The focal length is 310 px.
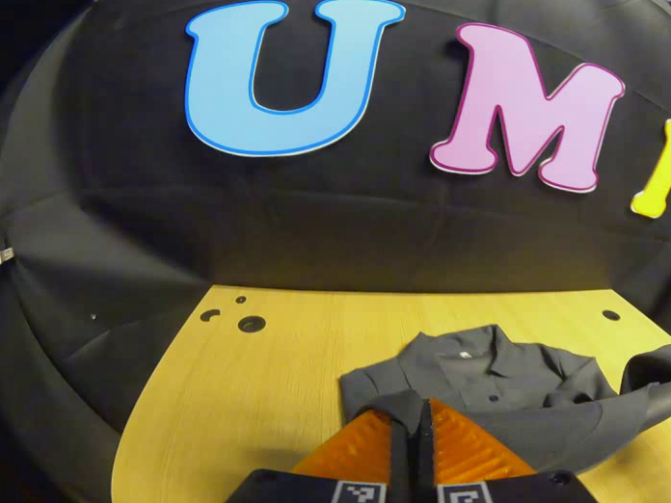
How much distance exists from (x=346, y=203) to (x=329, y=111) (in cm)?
17.6

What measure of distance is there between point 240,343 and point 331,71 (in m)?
0.522

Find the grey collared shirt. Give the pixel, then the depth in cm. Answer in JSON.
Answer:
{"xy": [493, 383], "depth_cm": 38.7}

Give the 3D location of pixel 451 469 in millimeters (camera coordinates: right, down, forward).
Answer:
(31, 79, 69)

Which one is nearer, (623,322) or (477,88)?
(477,88)

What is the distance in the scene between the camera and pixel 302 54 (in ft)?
1.199

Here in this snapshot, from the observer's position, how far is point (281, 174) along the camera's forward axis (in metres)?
0.479

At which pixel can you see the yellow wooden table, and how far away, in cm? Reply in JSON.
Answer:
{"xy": [252, 393], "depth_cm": 41.4}

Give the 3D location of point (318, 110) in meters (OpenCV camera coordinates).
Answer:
(-0.037, -0.234, 0.413)

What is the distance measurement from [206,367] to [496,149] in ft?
2.080

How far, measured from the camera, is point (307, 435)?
33.7cm

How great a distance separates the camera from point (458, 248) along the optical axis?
1.818 feet

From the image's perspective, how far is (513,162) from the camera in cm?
42.8

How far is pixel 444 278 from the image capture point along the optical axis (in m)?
0.610

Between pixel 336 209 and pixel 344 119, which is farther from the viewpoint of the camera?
pixel 336 209

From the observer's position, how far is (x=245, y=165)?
0.466m

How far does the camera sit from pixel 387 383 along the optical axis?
1.368 feet

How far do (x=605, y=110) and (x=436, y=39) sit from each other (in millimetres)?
326

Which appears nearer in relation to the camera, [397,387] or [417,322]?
[397,387]
